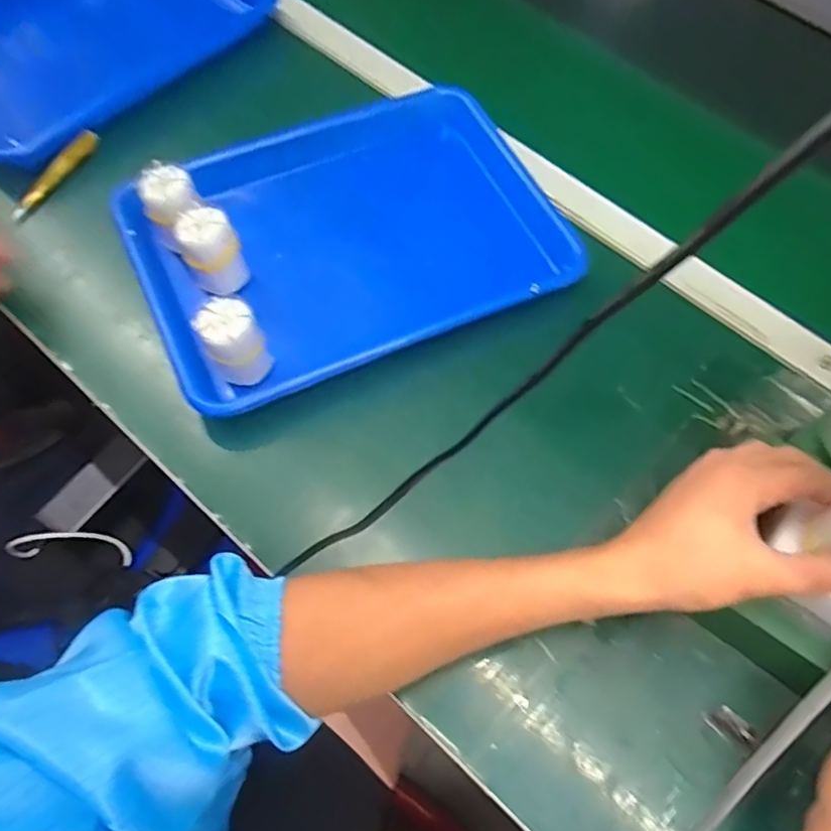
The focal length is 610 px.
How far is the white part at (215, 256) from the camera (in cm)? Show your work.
Endpoints: (190, 209), (233, 295)
Physical size ≈ 7.4 cm
Size in pixels = √((233 - 190)² + (295 - 209)²) = 96 px
Distance from the camera = focal length · physical size / size in pixels = 610 · 7.4 / 96 = 47.0 cm
